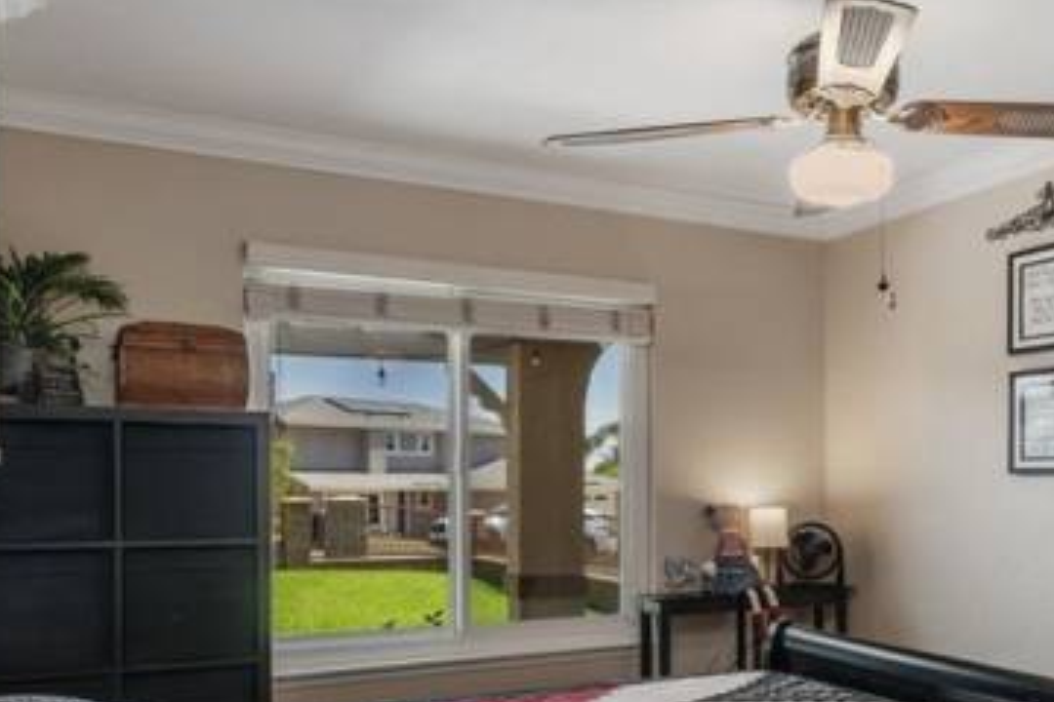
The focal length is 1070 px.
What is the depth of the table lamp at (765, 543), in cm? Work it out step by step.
Edges: (770, 504), (770, 581)
Physical size ≈ 32.7 cm
Size in the image = 581 − 504 = 77 px
Distance = focal length × physical size / size in the image = 1070 × 32.7 / 77 = 454.4 cm
